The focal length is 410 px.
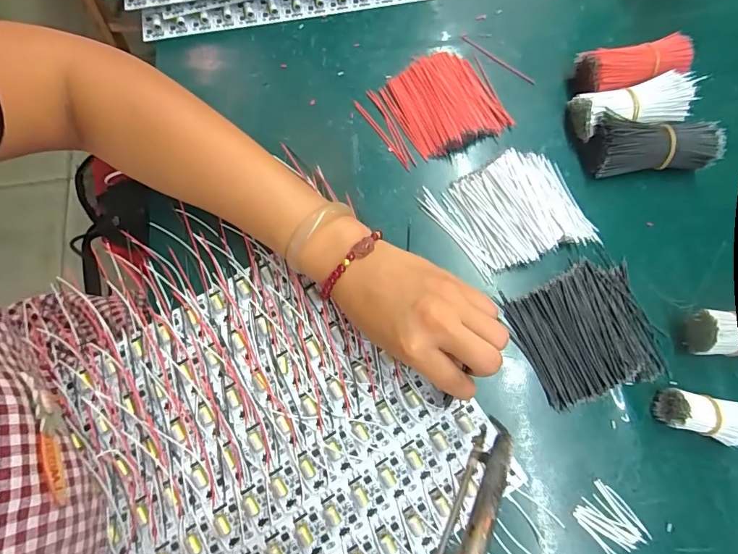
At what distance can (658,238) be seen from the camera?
34.1 cm

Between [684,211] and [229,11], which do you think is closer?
[684,211]

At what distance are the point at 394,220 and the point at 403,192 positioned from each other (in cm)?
2.6

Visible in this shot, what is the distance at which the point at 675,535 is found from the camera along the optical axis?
0.286 m

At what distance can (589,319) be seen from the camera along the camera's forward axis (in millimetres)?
312

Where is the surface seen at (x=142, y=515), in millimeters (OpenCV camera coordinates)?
(-157, 165, 282)

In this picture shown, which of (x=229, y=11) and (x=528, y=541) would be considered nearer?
(x=528, y=541)

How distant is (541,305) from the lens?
0.321 meters

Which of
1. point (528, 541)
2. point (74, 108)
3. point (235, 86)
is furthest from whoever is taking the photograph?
point (235, 86)

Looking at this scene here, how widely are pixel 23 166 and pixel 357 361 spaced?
1328 mm

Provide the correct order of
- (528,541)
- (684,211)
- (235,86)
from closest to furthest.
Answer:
(528,541), (684,211), (235,86)

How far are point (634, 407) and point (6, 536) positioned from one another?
38.8 centimetres

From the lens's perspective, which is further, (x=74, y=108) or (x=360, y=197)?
(x=360, y=197)

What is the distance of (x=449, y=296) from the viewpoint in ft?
0.860

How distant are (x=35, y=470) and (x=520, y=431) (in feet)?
0.993

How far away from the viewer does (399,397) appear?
0.309 m

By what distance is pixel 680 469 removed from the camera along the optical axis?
29.6 centimetres

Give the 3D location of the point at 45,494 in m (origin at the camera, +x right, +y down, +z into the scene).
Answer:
(-0.172, 0.116, 0.215)

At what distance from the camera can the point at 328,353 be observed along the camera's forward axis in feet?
1.036

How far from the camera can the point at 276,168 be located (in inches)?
11.41

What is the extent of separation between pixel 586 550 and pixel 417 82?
0.386m

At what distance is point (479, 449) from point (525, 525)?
8.2 centimetres

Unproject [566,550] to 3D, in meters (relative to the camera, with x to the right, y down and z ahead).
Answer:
(0.135, 0.187, 0.286)
